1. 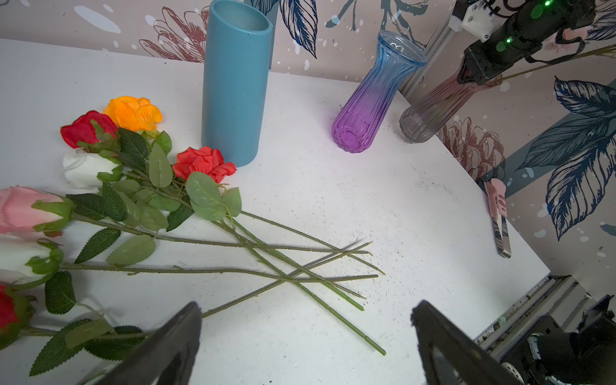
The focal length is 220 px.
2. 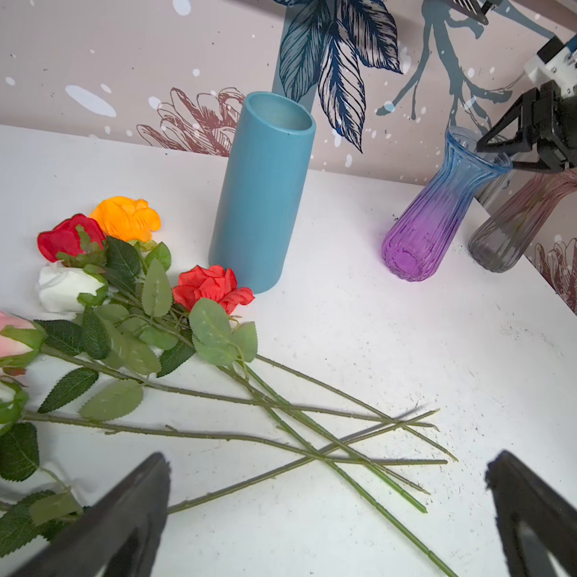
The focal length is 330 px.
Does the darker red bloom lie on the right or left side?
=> left
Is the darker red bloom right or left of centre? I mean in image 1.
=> left
